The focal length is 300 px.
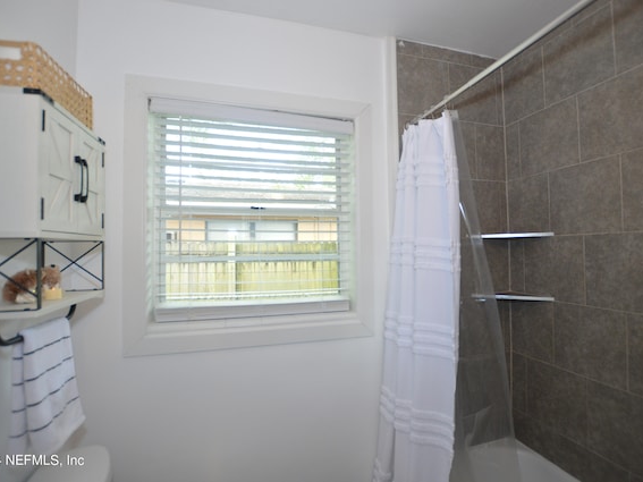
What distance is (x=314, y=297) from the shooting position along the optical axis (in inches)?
56.3

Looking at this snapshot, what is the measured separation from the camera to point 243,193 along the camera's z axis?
4.37ft

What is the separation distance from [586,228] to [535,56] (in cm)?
90

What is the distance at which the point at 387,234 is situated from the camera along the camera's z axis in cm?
145

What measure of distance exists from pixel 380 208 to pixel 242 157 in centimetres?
69

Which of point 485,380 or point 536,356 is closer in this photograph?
point 485,380

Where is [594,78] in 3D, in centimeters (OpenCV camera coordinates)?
(114, -68, 123)

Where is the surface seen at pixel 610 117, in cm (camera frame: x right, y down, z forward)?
(116, -50, 119)

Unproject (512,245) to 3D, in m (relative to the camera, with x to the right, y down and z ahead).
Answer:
(1.05, 0.03, 1.62)

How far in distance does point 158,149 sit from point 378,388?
1459 millimetres

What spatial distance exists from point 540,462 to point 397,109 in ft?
6.12

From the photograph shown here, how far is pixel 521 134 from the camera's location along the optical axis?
1.56 metres

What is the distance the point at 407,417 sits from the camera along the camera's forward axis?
3.95 feet

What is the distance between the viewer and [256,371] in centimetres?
127

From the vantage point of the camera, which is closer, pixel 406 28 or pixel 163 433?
pixel 163 433

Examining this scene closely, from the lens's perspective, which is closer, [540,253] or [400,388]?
[400,388]

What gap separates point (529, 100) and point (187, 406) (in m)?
2.13

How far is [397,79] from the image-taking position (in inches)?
56.8

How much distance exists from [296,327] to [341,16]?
1388 mm

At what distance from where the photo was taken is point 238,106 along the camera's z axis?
1284 millimetres

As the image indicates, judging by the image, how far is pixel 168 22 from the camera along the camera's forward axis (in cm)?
121
